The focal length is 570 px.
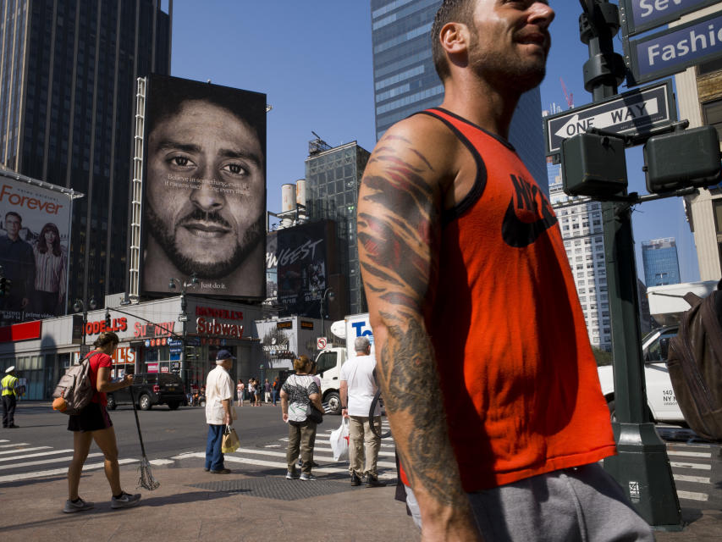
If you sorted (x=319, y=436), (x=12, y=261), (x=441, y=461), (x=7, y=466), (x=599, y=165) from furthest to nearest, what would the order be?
(x=12, y=261) > (x=319, y=436) > (x=7, y=466) > (x=599, y=165) > (x=441, y=461)

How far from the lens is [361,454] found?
822 cm

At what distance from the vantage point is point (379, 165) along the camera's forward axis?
4.39ft

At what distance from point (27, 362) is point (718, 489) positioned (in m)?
59.6

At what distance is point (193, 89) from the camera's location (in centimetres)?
5217

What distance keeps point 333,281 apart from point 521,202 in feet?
250

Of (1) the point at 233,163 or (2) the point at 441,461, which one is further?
(1) the point at 233,163

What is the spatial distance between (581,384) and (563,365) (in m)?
0.08

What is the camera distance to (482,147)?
4.72ft

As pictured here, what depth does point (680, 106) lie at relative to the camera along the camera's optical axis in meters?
31.8

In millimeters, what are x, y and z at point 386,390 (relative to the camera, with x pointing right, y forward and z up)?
(55, 1218, -257)

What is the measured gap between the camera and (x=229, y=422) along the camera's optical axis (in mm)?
8975

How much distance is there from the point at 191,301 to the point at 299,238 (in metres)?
35.7

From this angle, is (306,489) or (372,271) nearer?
(372,271)

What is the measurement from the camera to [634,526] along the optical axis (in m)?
1.36

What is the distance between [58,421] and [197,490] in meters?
17.3

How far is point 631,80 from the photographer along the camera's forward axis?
5213mm

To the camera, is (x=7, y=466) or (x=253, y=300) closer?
(x=7, y=466)

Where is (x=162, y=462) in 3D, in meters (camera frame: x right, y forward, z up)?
(-3.61, 10.38, -3.50)

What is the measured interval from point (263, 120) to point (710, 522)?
53901 millimetres

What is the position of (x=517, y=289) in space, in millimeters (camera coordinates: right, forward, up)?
(374, 1352, -43)

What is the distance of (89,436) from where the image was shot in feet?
20.7

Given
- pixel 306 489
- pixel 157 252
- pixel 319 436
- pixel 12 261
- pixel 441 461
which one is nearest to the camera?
pixel 441 461
